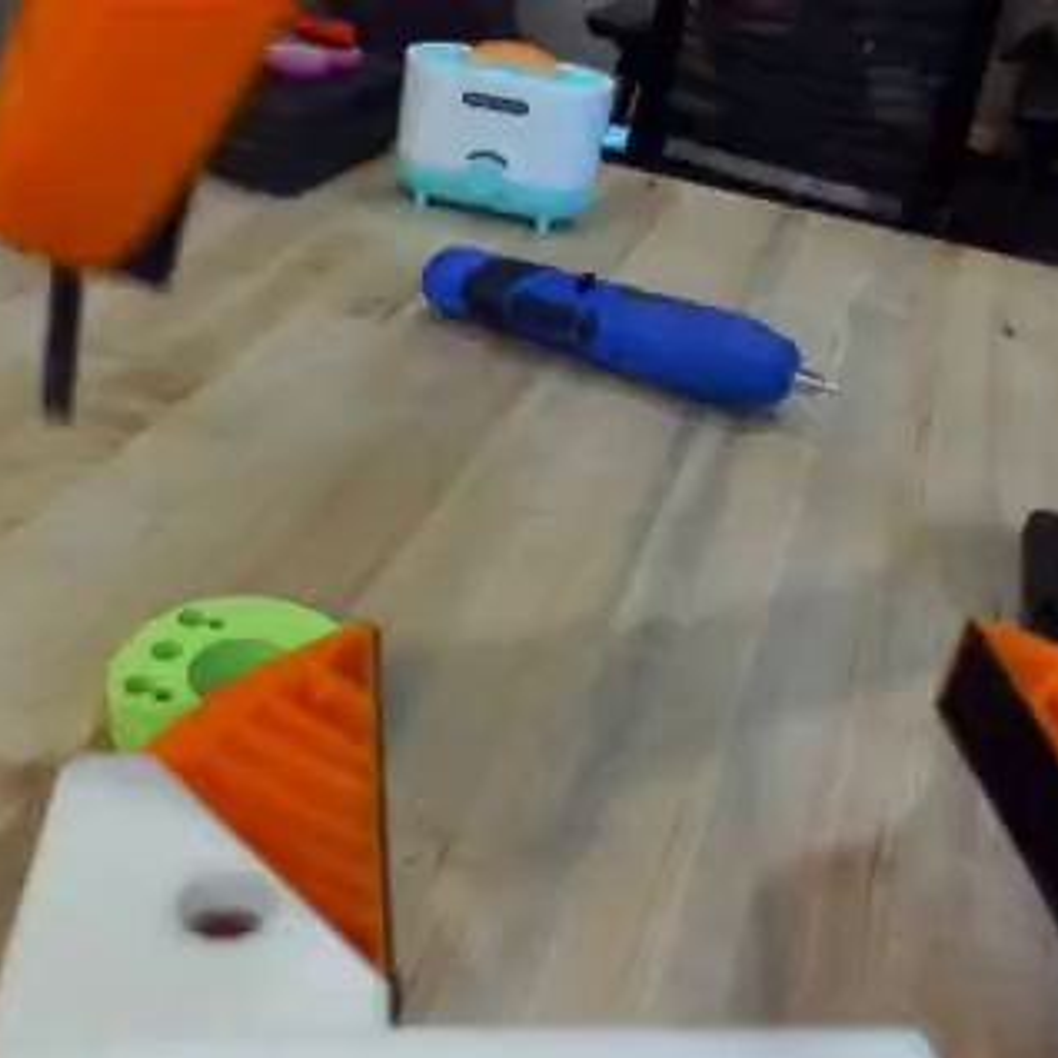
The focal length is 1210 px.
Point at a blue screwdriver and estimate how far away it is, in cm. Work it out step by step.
Pixel: (673, 344)
Edge pixels: (431, 263), (819, 392)
Apparent size = sqrt((819 - 431)^2 + (392 - 263)^2) = 409 px
True size ≈ 22.0 cm
Depth = focal length * true size / apparent size = 1210 * 22.0 / 409 = 65.1 cm
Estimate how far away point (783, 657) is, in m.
0.462
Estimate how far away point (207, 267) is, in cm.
69.9
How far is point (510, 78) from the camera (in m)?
0.747
